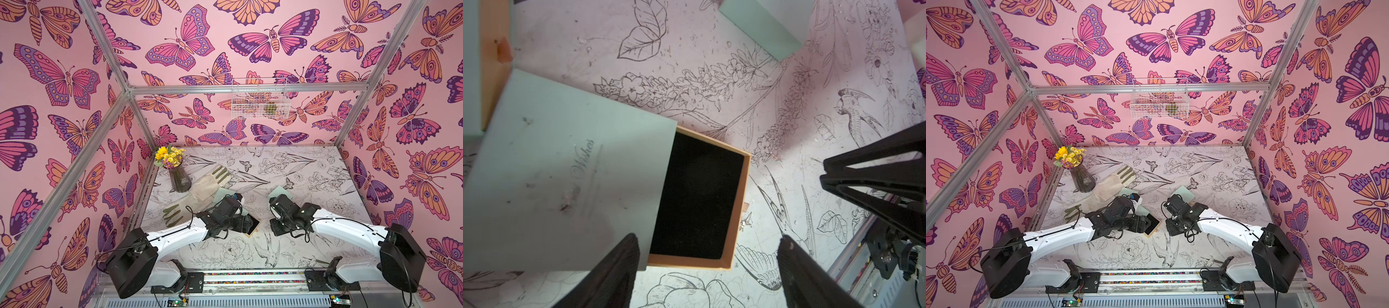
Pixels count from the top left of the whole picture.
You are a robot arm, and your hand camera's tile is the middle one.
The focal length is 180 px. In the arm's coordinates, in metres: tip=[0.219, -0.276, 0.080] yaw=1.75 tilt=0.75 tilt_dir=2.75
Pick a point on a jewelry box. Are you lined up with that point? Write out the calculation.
Jewelry box: pixel (563, 172)
Where the gripper would land if lowered vertically: (680, 221)
Gap right in the picture ~ -0.071 m
Gap up in the picture ~ 0.035 m
Picture right, in the arm's axes = (cos(yaw), sin(yaw)) = (cos(1.75), sin(1.75)) = (-0.178, 0.984)
Picture up, in the arm's axes = (-sin(yaw), cos(yaw)) = (-0.984, -0.178)
Move = gap right * picture right + gap up * picture up = -0.071 * (-0.178, 0.984) + 0.035 * (-0.984, -0.178) = (-0.022, -0.076) m
Goal = tip + move = (0.219, -0.276) + (-0.022, -0.076) = (0.197, -0.352) m
Length of the move = sqrt((-0.022)**2 + (-0.076)**2) = 0.079 m
Lined up (within 0.02 m)? 0.079 >= 0.02, so no
